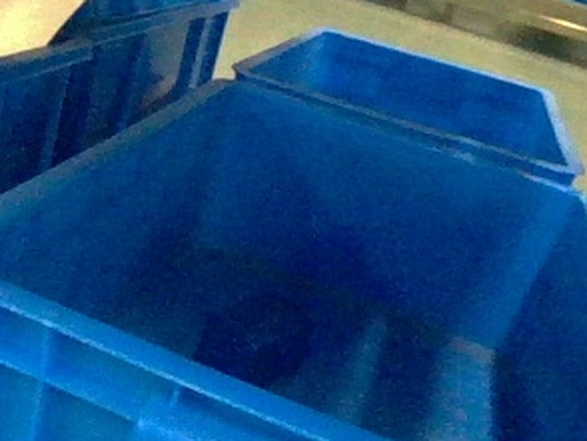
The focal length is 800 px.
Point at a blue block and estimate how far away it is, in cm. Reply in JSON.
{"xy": [490, 118], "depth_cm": 103.2}
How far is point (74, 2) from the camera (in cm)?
65.0
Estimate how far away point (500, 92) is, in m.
1.015
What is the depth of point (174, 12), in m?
0.901
